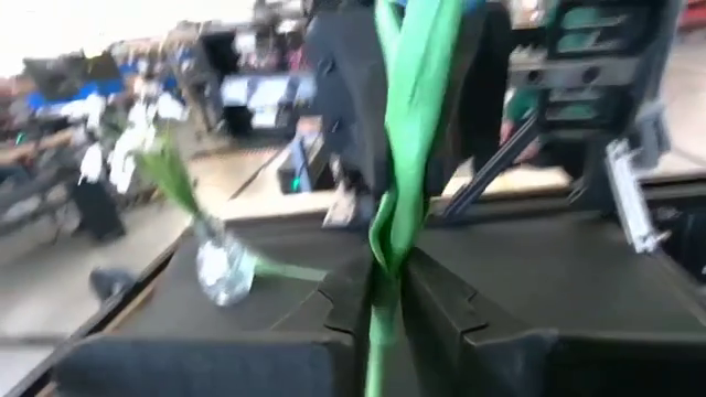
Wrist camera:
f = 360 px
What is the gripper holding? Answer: A long green stem-like object
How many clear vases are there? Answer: There is one clear vase.
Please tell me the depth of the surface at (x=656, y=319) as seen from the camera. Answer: about 0.36 m
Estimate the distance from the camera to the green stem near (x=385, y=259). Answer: about 0.09 m
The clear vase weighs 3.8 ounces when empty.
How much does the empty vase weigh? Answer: 3.8 ounces
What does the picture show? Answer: A blurry wrist-camera view of a gripper holding something long and green over a dark tabletop, with white flowers in a clear vase to the left and a cluttered workspace behind.
